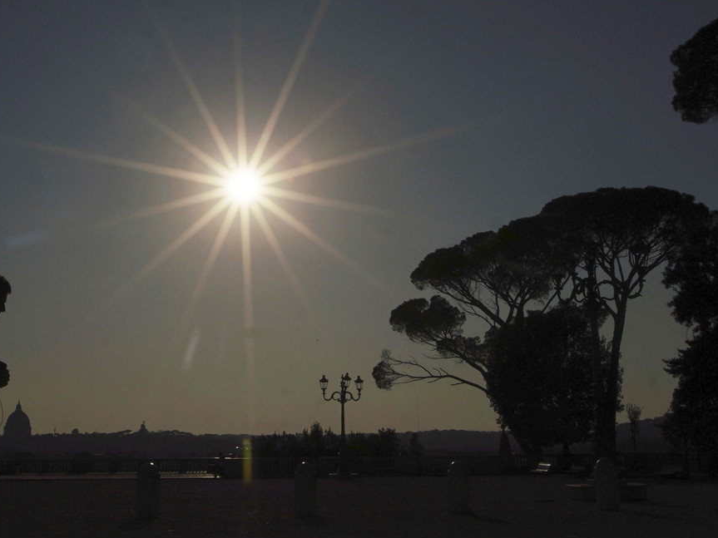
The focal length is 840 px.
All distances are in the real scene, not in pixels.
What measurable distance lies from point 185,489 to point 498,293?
21.5 meters

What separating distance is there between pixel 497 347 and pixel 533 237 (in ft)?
17.1

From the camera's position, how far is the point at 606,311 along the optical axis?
36.1m

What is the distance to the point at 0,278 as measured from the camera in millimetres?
4637

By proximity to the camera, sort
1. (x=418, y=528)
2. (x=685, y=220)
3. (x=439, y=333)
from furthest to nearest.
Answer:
(x=439, y=333) → (x=685, y=220) → (x=418, y=528)

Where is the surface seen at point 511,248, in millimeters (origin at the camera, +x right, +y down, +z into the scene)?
(6922, -966, 39528)

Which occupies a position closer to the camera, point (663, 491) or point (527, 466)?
point (663, 491)

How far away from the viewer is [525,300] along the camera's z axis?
131 feet

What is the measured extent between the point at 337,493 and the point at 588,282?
13.2m

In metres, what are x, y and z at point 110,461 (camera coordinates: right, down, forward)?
(-11.18, 8.65, 37.28)

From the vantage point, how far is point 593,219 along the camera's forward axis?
35704 millimetres

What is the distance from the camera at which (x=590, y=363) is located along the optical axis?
39.5 m

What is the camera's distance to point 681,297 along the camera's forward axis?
96.2 ft

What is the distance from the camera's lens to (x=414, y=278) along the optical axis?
1699 inches

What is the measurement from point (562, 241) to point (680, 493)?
59.7 ft

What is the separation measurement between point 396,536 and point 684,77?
24654 mm

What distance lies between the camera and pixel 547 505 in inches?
585

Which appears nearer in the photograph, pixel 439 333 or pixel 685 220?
pixel 685 220

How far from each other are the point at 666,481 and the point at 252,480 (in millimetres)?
14098

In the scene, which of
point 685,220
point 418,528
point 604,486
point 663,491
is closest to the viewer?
point 418,528

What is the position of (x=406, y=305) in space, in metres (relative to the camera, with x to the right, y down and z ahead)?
(2.38, 1.86, 43.59)

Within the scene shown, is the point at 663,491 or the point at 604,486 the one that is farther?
the point at 663,491

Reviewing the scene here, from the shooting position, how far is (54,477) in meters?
32.3
